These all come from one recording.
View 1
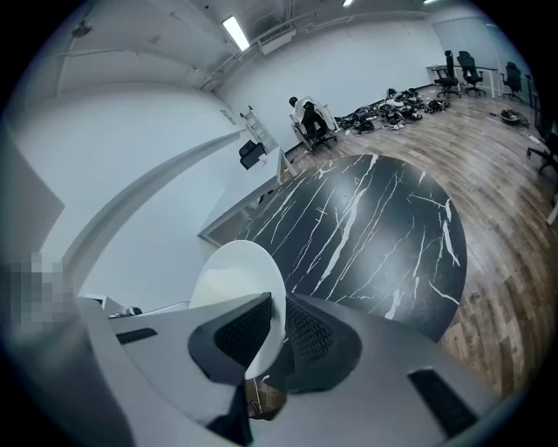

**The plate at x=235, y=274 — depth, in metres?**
Relative to the camera, the plate at x=235, y=274 sits at a depth of 0.14 m.

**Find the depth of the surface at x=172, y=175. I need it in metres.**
From the lens, the surface at x=172, y=175 is about 1.18 m away.

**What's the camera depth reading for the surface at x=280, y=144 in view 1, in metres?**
The image puts the surface at x=280, y=144 in view 1 at a depth of 3.66 m.

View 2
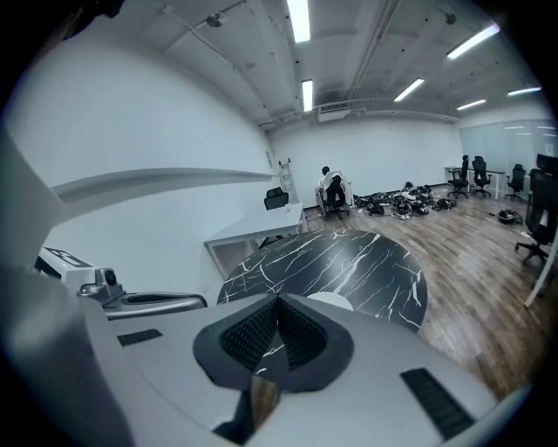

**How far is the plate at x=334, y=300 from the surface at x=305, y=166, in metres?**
Measured in 3D, the distance from the plate at x=334, y=300 to the surface at x=305, y=166 is 4.45 m.

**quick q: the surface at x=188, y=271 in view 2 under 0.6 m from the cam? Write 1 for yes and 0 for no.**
0

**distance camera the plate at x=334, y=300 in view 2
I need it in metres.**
As far as I can tell, the plate at x=334, y=300 in view 2 is 0.33 m from the camera.

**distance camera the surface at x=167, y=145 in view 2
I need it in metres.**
The image puts the surface at x=167, y=145 in view 2 at a depth of 0.83 m.

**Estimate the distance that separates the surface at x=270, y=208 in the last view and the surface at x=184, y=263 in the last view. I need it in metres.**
The segment joining the surface at x=270, y=208 in the last view and the surface at x=184, y=263 in the last view has a length of 1.80 m.

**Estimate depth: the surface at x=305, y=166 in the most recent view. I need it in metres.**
The distance from the camera to the surface at x=305, y=166 in the most recent view comes out to 4.10 m.

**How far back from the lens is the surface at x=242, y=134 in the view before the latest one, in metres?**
The surface at x=242, y=134 in the view before the latest one appears at a camera distance of 3.22 m.

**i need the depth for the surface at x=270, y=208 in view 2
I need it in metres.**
From where the picture was taken, the surface at x=270, y=208 in view 2 is about 2.54 m away.

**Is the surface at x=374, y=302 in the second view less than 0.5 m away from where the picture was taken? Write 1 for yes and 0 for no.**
1

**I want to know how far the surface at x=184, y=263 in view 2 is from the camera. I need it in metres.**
In camera coordinates, the surface at x=184, y=263 in view 2 has a depth of 1.03 m.

